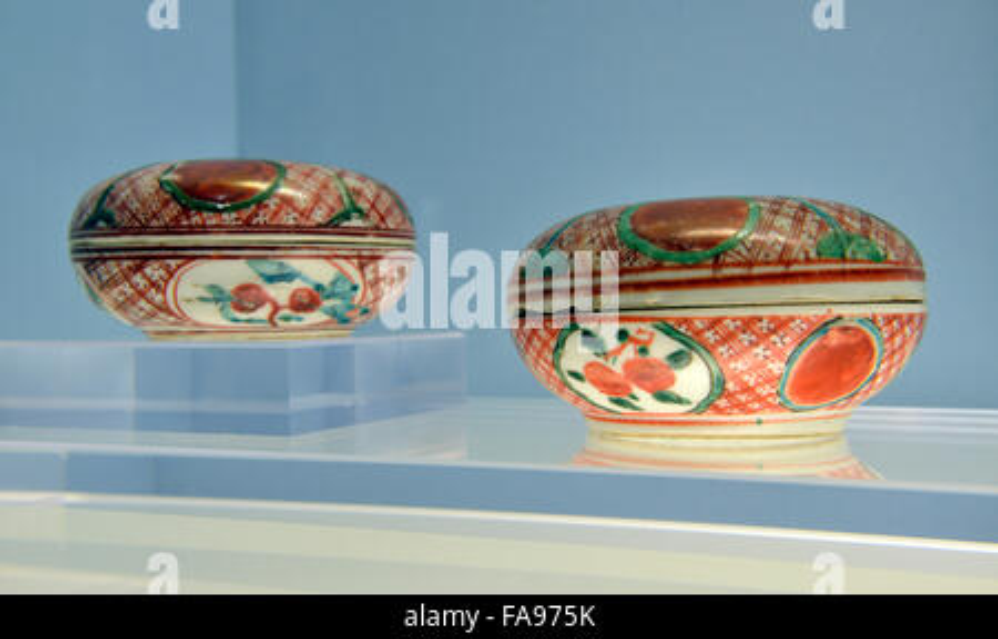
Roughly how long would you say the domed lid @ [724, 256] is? 11.1 cm
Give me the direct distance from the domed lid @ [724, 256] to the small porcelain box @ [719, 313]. 1.6 cm
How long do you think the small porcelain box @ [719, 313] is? 11.5 cm
